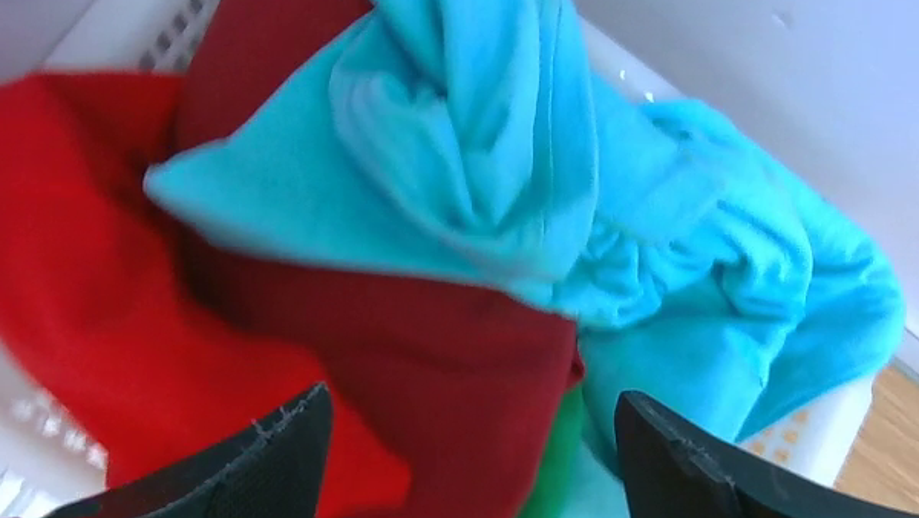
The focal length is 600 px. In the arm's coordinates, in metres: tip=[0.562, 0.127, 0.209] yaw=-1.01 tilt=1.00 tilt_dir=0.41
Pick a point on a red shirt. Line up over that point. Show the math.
Red shirt: pixel (414, 397)
Going straight down, the gripper lands at: (448, 396)
Gap right in the picture ≈ -0.011 m
Gap up in the picture ≈ 0.000 m
Picture right, in the arm's axes = (cos(yaw), sin(yaw)) = (cos(-1.01), sin(-1.01)) = (0.532, -0.847)
Picture up, in the arm's axes = (-sin(yaw), cos(yaw)) = (0.847, 0.532)
Move = gap right · picture right + gap up · picture up = -0.011 · (0.532, -0.847) + 0.000 · (0.847, 0.532) = (-0.006, 0.009) m
New position = tip + move = (0.562, 0.127) + (-0.006, 0.009) = (0.556, 0.136) m
Distance to move = √((-0.006)² + 0.009²) = 0.011 m
Lined up already (within 0.02 m)? 0.011 < 0.02, so yes
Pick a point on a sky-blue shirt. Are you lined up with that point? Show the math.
Sky-blue shirt: pixel (492, 154)
Going straight down, the gripper lands at: (448, 396)
Gap right in the picture ≈ 0.009 m
Gap up in the picture ≈ 0.073 m
Picture right, in the arm's axes = (cos(yaw), sin(yaw)) = (cos(-1.01), sin(-1.01)) = (0.532, -0.847)
Picture up, in the arm's axes = (-sin(yaw), cos(yaw)) = (0.847, 0.532)
Move = gap right · picture right + gap up · picture up = 0.009 · (0.532, -0.847) + 0.073 · (0.847, 0.532) = (0.067, 0.031) m
New position = tip + move = (0.562, 0.127) + (0.067, 0.031) = (0.629, 0.158) m
Distance to move = √(0.067² + 0.031²) = 0.074 m
Lined up (within 0.02 m)? 0.074 ≥ 0.02, so no
